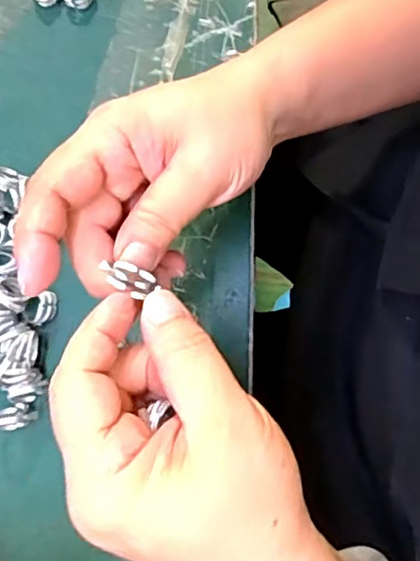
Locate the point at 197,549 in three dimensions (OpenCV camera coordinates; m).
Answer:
(-0.002, 0.082, 0.198)

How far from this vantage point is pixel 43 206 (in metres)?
0.216

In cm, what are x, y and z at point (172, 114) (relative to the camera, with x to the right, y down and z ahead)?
(-1.5, -6.7, 22.3)

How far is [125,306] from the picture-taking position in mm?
222

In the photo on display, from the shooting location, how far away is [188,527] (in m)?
0.196

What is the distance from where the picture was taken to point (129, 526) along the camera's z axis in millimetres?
196

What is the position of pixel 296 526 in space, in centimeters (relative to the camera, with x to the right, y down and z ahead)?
(3.0, 7.8, 20.3)

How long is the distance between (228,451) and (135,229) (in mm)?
91

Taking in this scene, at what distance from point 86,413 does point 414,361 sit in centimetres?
13.1

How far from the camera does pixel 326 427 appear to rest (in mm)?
335

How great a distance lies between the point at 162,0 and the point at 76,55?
6.1 cm

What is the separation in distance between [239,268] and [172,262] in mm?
58

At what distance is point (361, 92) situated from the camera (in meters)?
0.273

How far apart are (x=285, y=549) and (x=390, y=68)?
0.215 metres

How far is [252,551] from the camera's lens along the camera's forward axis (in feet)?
0.651

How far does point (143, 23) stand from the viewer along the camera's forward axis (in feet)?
1.072

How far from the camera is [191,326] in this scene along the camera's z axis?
215 mm
